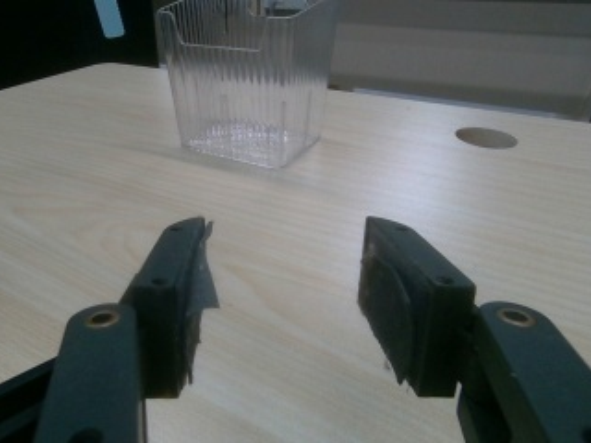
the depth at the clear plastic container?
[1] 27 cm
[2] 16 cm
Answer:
1
